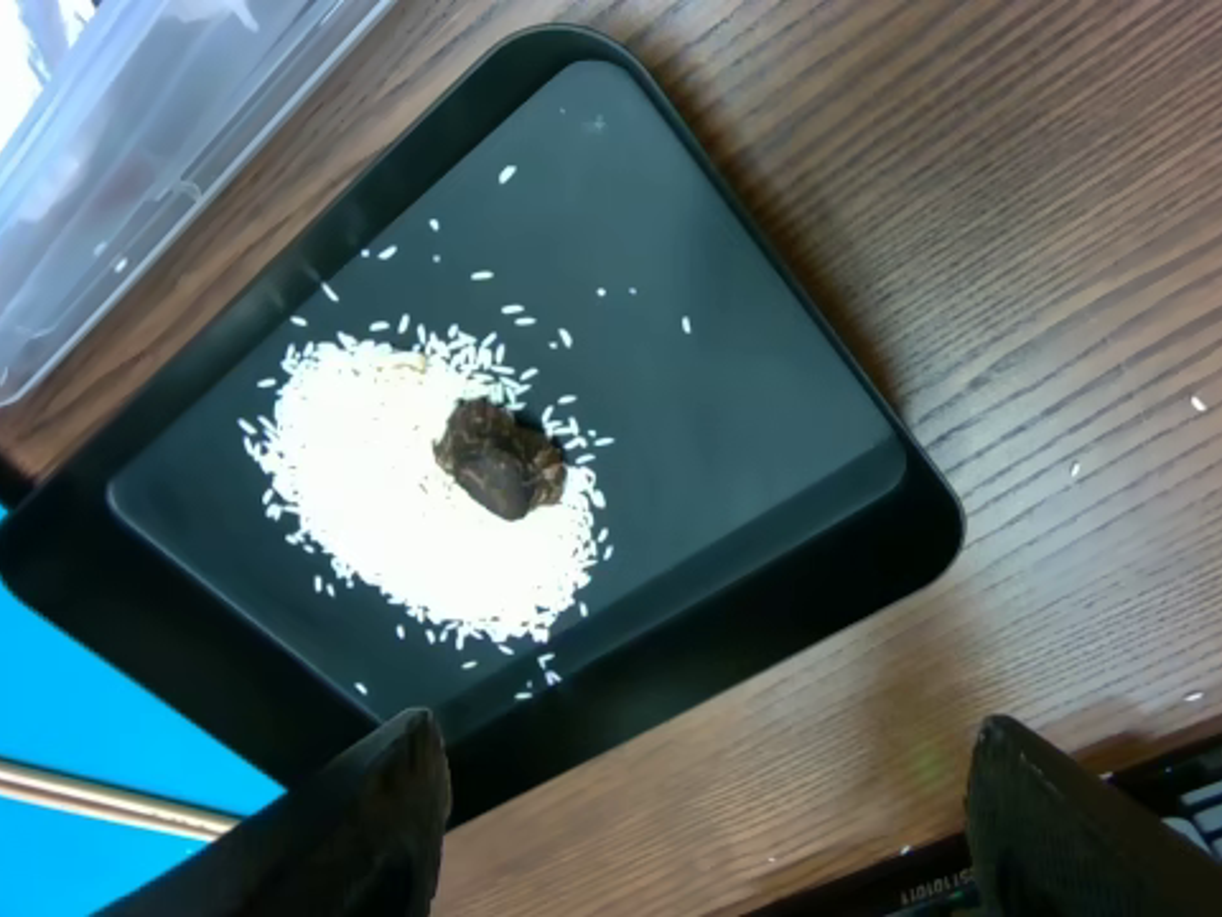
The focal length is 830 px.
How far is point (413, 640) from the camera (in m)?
0.33
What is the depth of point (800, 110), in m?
0.23
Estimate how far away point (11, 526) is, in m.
0.26
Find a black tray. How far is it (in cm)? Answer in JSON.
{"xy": [737, 304], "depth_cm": 25.2}
